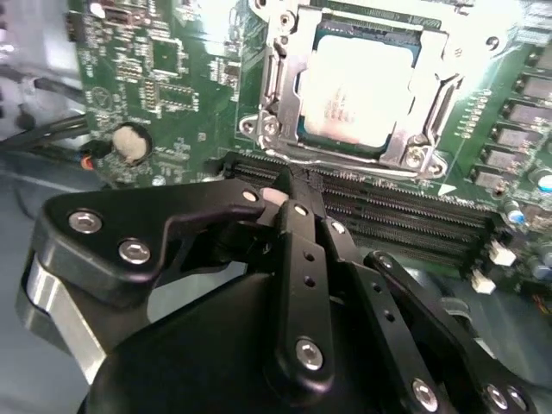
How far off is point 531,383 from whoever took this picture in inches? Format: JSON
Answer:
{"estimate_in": 5.8}
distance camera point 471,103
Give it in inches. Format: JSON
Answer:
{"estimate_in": 5.7}
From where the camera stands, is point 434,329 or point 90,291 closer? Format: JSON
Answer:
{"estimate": "point 90,291"}
